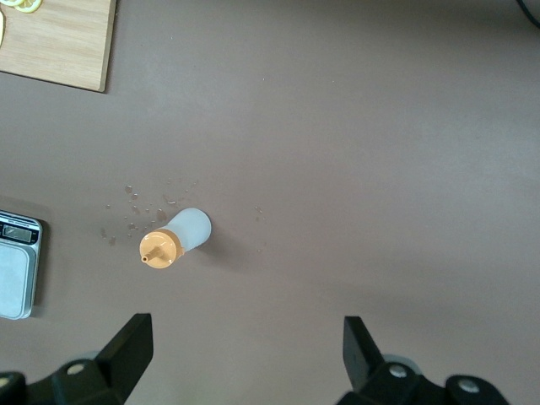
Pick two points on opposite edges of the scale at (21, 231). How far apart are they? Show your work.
True size: about 19.7 cm
Edges: (21, 216), (21, 318)
Apparent size = 318 - 216 = 102 px
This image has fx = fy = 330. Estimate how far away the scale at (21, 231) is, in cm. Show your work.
Distance from the camera = focal length * true size / apparent size = 330 * 19.7 / 102 = 63.7 cm
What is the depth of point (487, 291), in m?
0.584
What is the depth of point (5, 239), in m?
0.613
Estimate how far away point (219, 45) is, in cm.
55.9
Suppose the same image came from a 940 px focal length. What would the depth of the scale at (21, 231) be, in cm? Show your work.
Distance from the camera = focal length * true size / apparent size = 940 * 19.7 / 102 = 181.5 cm
